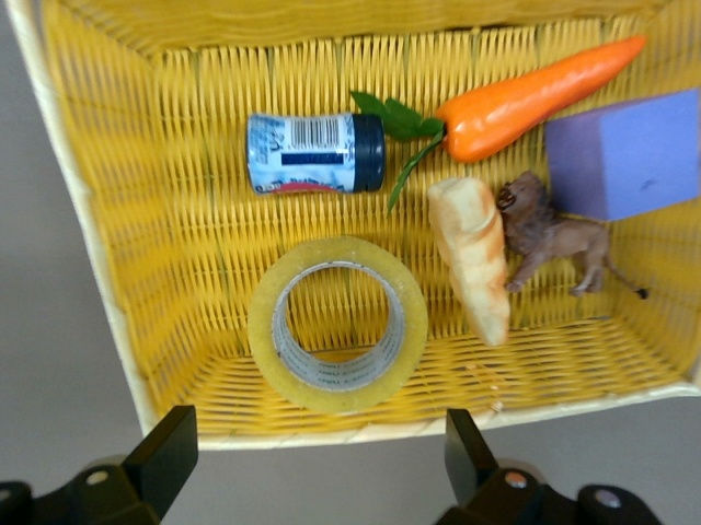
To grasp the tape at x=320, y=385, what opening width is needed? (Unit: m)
0.110 metres.
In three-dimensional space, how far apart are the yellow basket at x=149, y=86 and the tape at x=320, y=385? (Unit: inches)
8.4 inches.
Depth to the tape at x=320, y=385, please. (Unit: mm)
268 millimetres.
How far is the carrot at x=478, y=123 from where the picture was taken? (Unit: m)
0.255 metres.
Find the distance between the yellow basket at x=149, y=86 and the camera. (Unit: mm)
257 millimetres.
